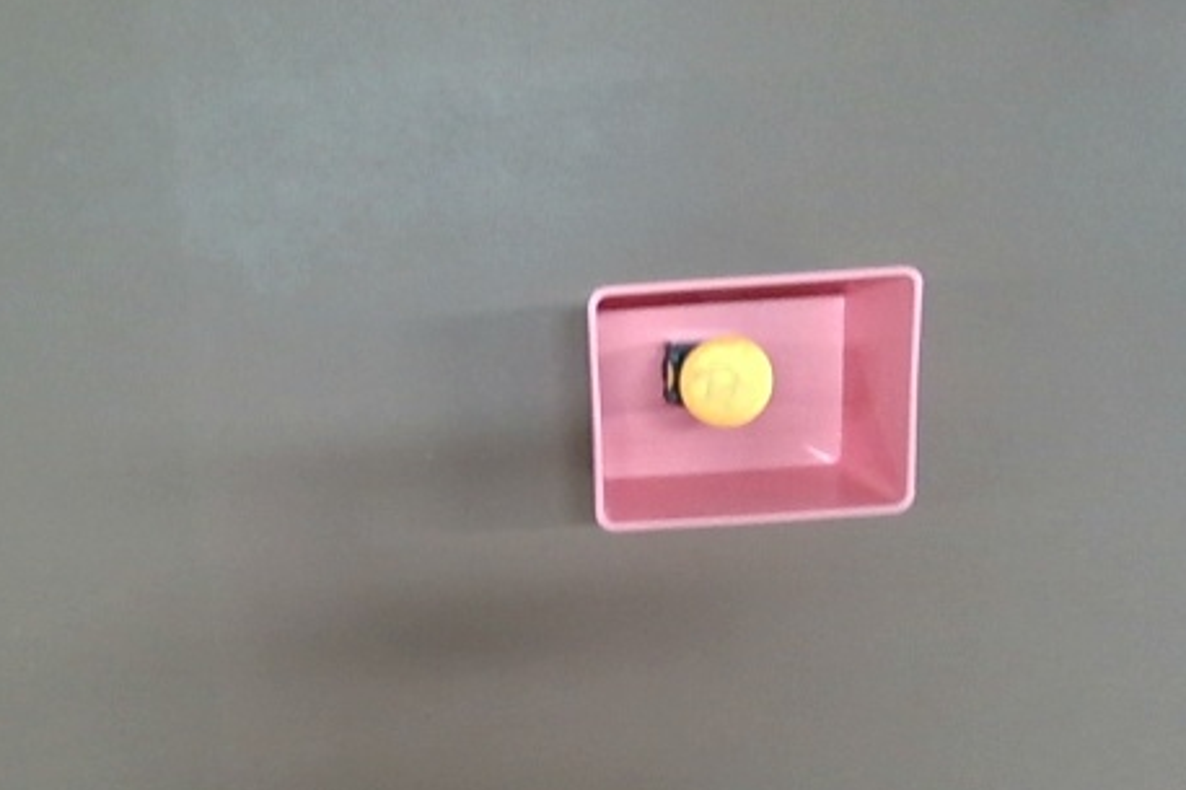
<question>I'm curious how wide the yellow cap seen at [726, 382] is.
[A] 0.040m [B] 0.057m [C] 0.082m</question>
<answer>A</answer>
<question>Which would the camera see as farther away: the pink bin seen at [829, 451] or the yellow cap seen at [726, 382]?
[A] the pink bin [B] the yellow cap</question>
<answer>A</answer>
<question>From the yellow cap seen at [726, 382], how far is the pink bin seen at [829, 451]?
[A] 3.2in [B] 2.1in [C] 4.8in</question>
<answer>C</answer>
